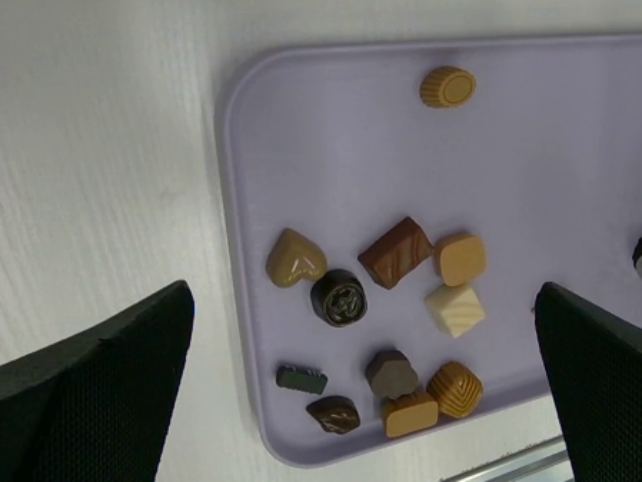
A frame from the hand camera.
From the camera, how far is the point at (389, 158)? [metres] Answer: about 0.279 metres
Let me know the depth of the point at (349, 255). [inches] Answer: about 11.4 inches
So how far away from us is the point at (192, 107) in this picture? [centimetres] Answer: about 24.6 centimetres
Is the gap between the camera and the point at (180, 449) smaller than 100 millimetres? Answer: no
